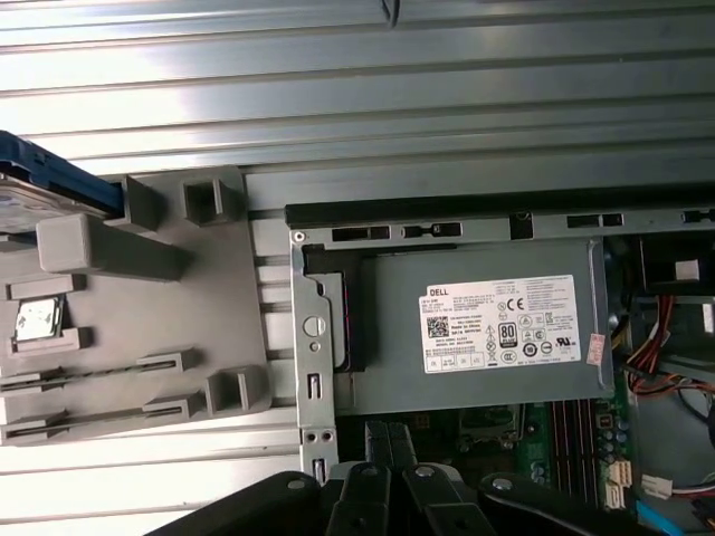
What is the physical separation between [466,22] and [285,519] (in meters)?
0.415

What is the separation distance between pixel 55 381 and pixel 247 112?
0.877 feet

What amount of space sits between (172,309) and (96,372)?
0.258ft

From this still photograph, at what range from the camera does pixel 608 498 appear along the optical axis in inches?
13.68

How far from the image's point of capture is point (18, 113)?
37.7 centimetres

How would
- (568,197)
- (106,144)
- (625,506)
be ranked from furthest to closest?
(106,144) → (625,506) → (568,197)

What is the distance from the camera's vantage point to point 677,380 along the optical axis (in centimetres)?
33.1

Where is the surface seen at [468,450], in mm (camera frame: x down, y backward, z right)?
(140, -348, 88)

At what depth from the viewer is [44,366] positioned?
35.9cm

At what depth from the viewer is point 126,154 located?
0.377 metres

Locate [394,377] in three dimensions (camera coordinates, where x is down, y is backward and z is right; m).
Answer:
(0.050, -0.214, 0.018)

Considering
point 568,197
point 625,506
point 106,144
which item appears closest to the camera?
point 568,197

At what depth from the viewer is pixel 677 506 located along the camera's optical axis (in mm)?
360

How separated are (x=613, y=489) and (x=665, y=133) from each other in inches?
11.95

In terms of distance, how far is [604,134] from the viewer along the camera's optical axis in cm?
38.2

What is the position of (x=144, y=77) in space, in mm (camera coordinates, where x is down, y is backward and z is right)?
(-171, -380, -185)

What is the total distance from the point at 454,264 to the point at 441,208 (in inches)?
1.13

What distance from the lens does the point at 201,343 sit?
0.363 metres

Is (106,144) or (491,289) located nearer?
(491,289)

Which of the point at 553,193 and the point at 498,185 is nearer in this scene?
the point at 553,193

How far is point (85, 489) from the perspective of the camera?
0.364m

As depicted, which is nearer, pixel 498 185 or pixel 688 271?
pixel 688 271

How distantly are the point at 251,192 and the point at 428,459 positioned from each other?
10.32 inches
